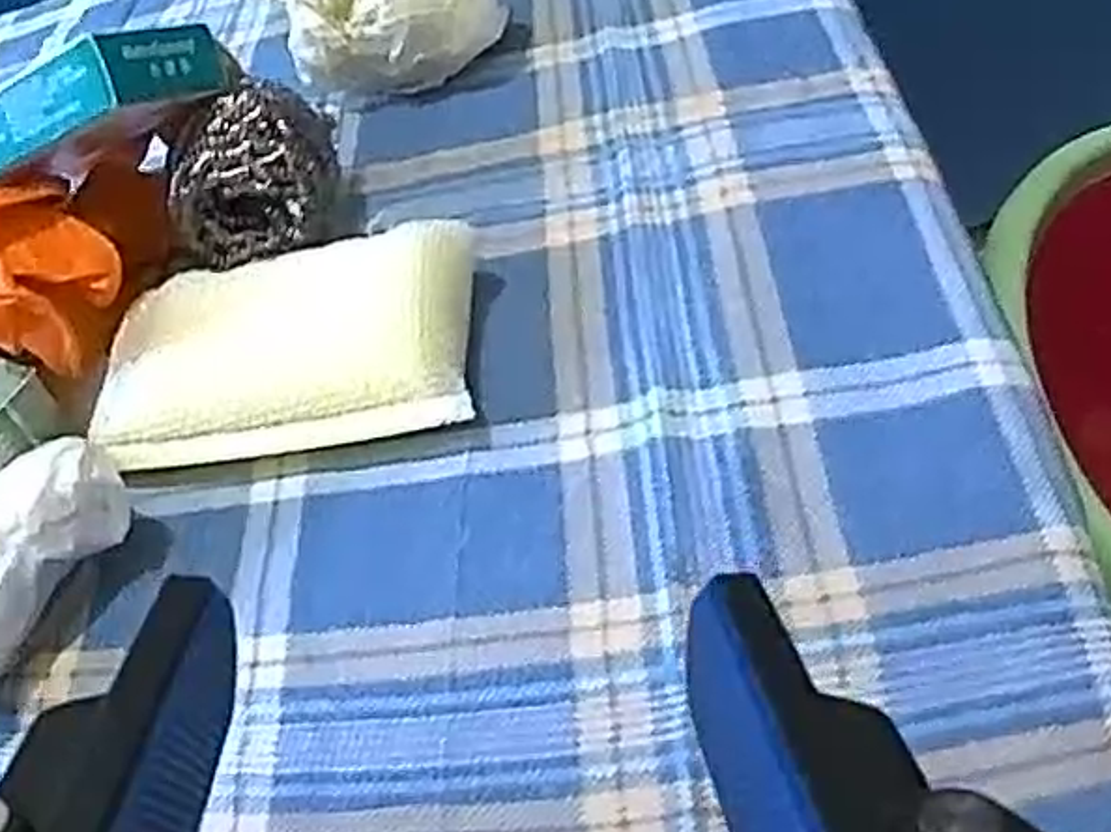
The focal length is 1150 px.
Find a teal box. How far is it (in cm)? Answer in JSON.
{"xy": [60, 100], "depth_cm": 25.6}
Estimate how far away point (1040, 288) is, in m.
0.300
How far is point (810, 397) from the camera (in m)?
0.219
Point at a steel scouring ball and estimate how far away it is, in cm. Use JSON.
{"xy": [257, 174], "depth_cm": 27.9}
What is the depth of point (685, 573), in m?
0.198
